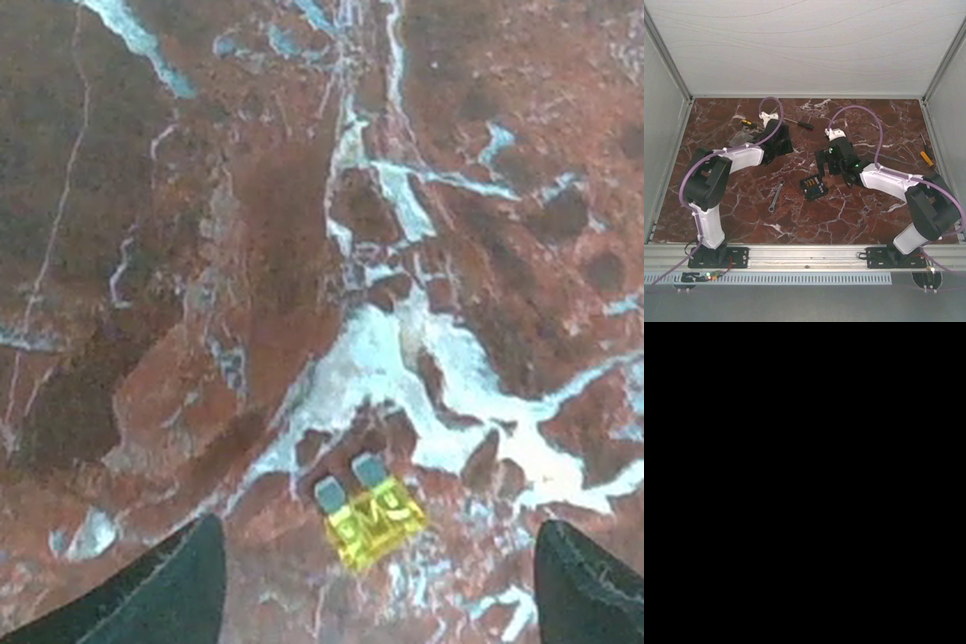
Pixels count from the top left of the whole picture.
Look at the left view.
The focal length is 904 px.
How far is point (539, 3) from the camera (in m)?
0.184
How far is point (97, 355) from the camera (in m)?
0.166
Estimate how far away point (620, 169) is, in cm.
19.2
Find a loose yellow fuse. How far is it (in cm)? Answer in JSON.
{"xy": [373, 525], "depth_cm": 18.2}
